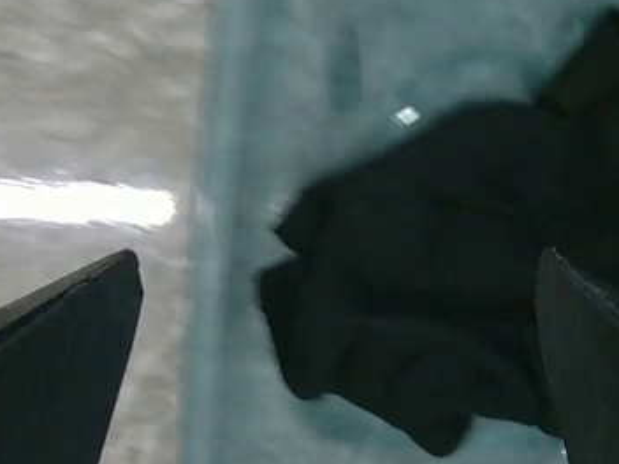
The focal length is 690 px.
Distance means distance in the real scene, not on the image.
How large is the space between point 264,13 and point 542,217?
166 millimetres

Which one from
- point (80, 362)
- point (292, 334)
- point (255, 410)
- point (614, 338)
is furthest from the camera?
point (255, 410)

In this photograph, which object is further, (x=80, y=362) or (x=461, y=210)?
(x=461, y=210)

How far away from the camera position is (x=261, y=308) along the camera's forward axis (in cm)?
34.8

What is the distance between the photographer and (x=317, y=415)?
403 mm

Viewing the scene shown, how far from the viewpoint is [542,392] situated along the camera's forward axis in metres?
0.347

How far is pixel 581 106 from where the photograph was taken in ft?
0.998

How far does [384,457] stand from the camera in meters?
0.410

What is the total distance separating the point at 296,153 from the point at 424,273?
0.297 feet

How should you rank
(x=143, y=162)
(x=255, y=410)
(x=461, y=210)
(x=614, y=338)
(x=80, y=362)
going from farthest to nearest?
(x=255, y=410) > (x=143, y=162) > (x=461, y=210) > (x=80, y=362) > (x=614, y=338)

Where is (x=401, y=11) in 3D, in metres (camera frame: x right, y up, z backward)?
(0.045, 0.108, -0.330)

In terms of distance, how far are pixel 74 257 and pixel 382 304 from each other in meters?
0.171

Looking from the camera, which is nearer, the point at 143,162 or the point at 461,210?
the point at 461,210

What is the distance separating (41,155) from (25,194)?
0.93 inches

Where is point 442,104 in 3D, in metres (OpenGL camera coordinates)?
(0.067, 0.064, -0.342)

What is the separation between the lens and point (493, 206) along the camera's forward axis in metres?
0.316

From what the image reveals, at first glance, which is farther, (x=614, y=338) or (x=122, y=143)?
(x=122, y=143)

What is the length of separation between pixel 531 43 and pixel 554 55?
0.043ft

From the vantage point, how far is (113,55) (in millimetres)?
347

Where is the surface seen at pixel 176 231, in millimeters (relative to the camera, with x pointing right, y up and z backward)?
(-70, 1, -374)

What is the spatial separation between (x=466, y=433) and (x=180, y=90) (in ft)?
0.784

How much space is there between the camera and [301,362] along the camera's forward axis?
1.135 feet

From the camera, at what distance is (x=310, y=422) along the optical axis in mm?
405
